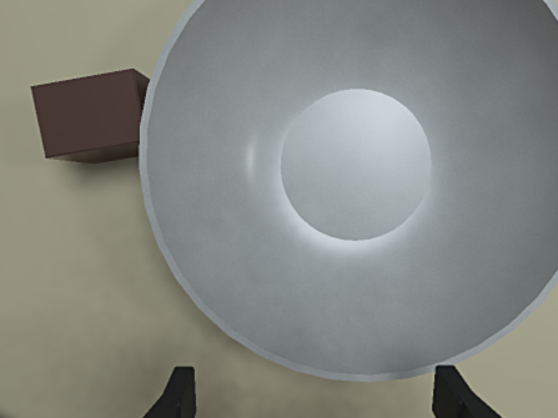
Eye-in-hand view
Project the fingertip-to-block vector onto the approach axis: how long is it in metres? Reply in plain English.
In the gripper's forward direction, the gap from the tips to the block measures 0.060 meters.
Lining up with the block — what's the left/right and up/down move for the gripper in metres? Reply in plain English.
Pointing the fingers straight at the block calls for a shift of 0.088 meters left and 0.088 meters up.
How far should the fingers shift up or down, in the wrist frame, to be in line with the bowl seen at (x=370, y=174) in metres? Reply in plain English.
In the tool frame, the bowl's up/down displacement from the approach line is 0.061 meters up.
Determine the left-right offset of pixel (x=61, y=393) from the fingertips. Report lengths in metres. Reply in plain English.
Laterally, pixel (x=61, y=393) lies away from the gripper tips by 0.130 meters left.
distance from fingertips to pixel (x=205, y=53) in metres? Reply in plain English.
Measured from the fingertips, pixel (x=205, y=53) is 0.139 meters away.
Which way and how far, horizontally and vertically, to line the fingers up with pixel (x=456, y=305) in metres? Reply in plain English.
Lining up the fingers on pixel (x=456, y=305) means moving them 0.066 meters right and 0.007 meters up.
